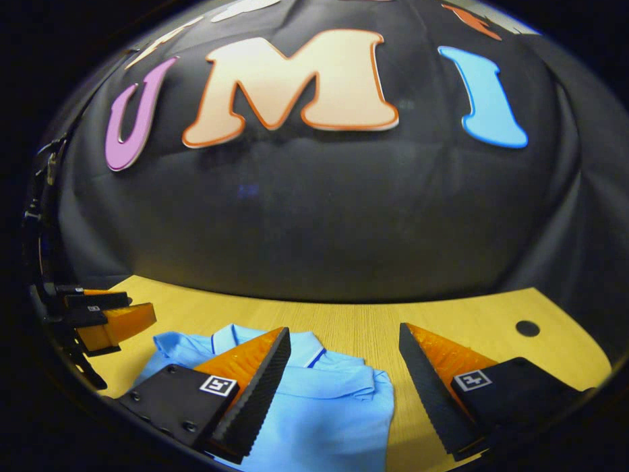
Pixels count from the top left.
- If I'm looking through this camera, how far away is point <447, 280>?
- 34.1 cm
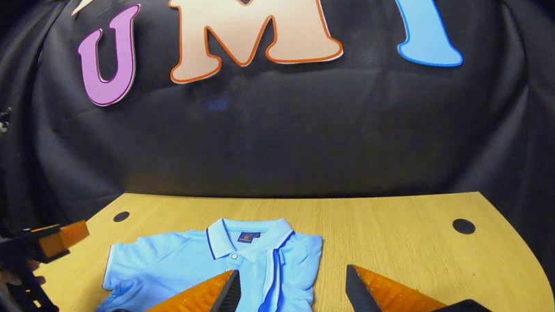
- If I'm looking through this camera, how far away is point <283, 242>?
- 35.4 cm
